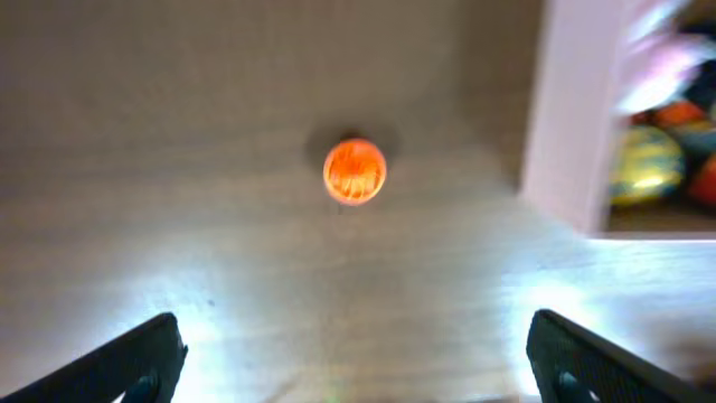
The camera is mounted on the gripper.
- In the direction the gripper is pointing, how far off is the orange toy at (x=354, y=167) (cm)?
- The remaining forward travel before the fingers are even with the orange toy at (x=354, y=167) is 19.5 cm.
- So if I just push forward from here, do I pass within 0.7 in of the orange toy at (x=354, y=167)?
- No.
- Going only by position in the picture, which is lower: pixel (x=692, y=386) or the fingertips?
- Pixel (x=692, y=386) is lower in the picture.
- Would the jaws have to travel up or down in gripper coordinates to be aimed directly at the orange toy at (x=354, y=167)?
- In gripper coordinates, the vertical direction toward the orange toy at (x=354, y=167) is down.
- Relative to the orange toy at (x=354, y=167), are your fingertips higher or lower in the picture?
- The fingertips are lower in the picture.
